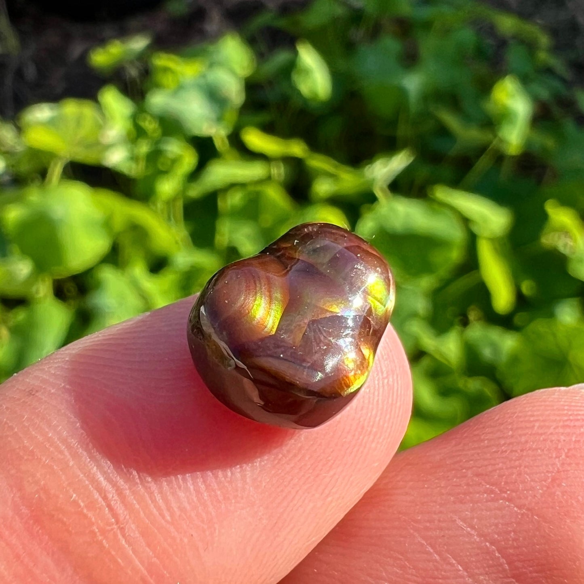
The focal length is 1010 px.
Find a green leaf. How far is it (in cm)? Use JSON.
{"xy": [415, 239], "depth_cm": 35.7}
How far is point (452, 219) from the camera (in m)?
0.358
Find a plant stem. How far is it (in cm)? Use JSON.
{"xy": [480, 166], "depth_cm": 40.8}
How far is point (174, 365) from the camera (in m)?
0.280
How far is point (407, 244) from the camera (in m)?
0.359
